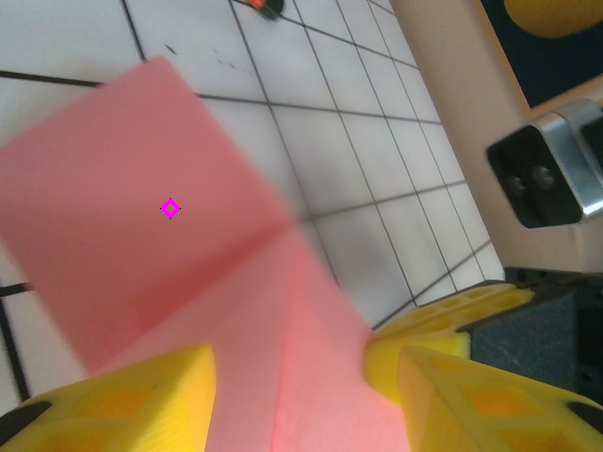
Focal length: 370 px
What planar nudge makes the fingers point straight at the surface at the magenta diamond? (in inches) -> 2.3 inches to the left and 0.3 inches up
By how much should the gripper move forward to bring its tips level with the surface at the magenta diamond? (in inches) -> 3.3 inches
